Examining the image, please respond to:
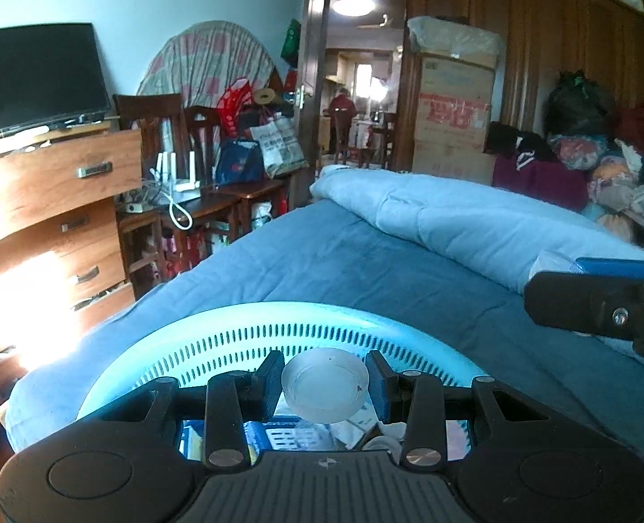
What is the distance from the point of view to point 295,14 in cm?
229.1

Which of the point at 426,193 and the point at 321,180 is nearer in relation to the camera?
the point at 426,193

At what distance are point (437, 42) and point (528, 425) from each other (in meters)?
1.956

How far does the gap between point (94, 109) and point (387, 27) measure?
3.735m

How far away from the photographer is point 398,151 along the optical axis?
197.1 cm

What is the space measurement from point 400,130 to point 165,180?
55.31 inches

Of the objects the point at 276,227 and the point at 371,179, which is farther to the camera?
the point at 371,179

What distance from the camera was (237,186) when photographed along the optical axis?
1.742 metres

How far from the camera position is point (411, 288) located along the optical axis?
699mm

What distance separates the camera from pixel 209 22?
1.547 m

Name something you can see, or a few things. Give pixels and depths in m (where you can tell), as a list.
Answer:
- blue sheet [364,258]: 0.811 m
- light blue slotted basket [247,329]
- clear round plastic container [324,390]
- folded light blue quilt [477,222]: 0.758 m

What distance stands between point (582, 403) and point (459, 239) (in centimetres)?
50.1

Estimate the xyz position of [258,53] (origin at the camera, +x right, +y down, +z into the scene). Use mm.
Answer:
(-455, -1496, 2042)

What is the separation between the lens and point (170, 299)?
1.796 ft

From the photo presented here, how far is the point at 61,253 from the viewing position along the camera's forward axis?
0.822 metres

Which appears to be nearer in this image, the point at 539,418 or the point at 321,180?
the point at 539,418

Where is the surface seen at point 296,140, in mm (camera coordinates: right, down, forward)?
(-163, -784, 2066)

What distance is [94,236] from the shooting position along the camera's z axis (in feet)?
3.069
